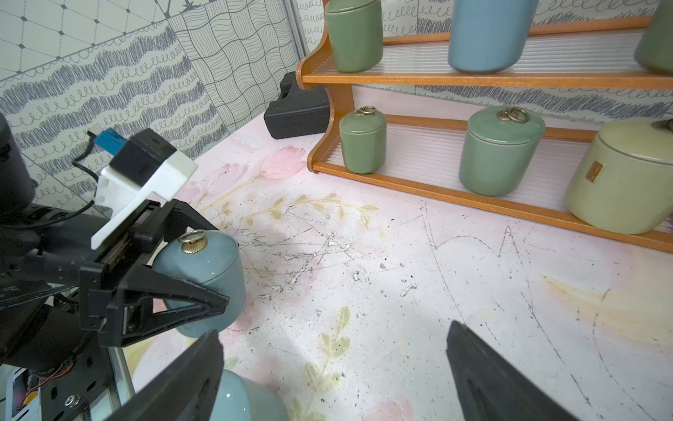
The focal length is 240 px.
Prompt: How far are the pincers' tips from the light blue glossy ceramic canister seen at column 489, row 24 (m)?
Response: 0.295 metres.

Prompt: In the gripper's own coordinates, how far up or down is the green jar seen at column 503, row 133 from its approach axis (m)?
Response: Up by 0.035 metres.

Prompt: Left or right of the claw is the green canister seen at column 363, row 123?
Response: Right.

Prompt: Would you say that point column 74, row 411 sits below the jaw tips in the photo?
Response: Yep.

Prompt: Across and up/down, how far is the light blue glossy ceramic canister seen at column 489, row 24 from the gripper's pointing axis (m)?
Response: Right by 0.150 metres; up by 0.133 metres.

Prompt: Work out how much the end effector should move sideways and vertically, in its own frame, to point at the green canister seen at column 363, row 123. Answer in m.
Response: Right by 0.042 metres; up by 0.032 metres.

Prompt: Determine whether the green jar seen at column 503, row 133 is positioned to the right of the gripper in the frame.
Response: Yep.

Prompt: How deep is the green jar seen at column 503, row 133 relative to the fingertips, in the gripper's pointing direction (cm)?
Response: 21.8 centimetres.

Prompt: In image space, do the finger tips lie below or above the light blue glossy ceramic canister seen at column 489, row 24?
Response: Below.

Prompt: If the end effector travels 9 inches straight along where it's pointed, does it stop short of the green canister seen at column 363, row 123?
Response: Yep.

